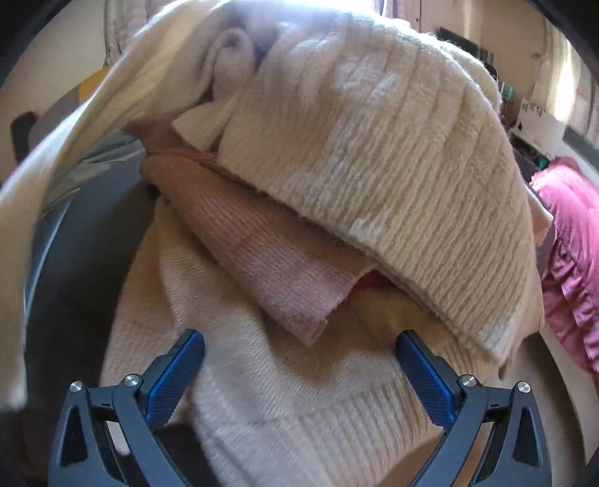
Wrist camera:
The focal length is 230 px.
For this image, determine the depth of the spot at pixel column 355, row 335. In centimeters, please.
10.6
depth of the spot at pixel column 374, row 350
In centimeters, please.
10.1
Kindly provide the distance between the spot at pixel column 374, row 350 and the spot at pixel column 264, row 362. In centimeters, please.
5.3
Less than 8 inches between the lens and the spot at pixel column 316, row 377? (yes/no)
Yes.
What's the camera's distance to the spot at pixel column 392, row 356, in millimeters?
98
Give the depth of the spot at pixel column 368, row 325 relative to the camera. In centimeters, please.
10.8
